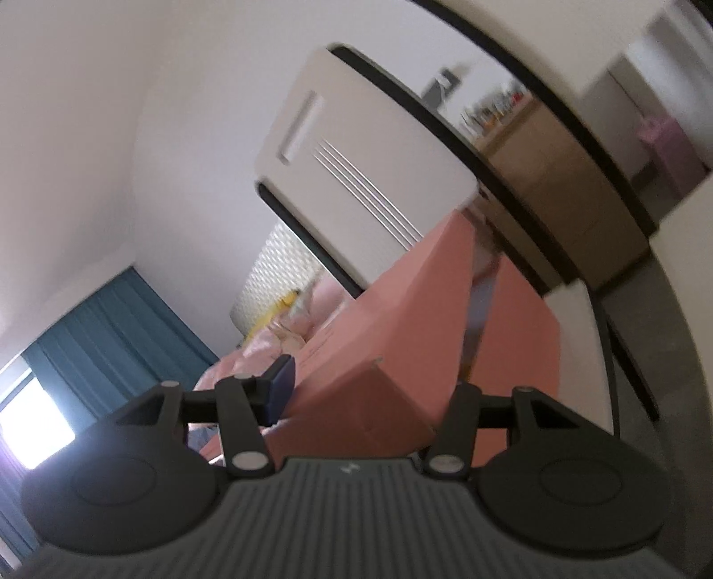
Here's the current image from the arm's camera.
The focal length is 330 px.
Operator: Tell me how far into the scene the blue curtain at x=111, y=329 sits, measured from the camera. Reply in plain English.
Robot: The blue curtain at x=111, y=329 sits 2.61 m from the camera.
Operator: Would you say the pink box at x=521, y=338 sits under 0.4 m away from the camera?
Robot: yes
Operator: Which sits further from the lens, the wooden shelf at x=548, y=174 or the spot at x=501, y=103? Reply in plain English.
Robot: Ranking the spot at x=501, y=103 and the wooden shelf at x=548, y=174 by depth, the farther comes out as the spot at x=501, y=103.
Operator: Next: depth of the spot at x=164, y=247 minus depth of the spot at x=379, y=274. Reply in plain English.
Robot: Along the optical axis, the spot at x=164, y=247 is offset behind the spot at x=379, y=274 by 1.98 m.
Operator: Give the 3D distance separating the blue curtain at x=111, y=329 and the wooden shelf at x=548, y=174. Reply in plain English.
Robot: The 3D distance between the blue curtain at x=111, y=329 and the wooden shelf at x=548, y=174 comes to 3.44 m.
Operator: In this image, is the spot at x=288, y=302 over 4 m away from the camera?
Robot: no
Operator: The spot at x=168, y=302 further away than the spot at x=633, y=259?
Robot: yes
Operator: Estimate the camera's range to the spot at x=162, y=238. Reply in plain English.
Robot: The spot at x=162, y=238 has a depth from the camera of 2.50 m.
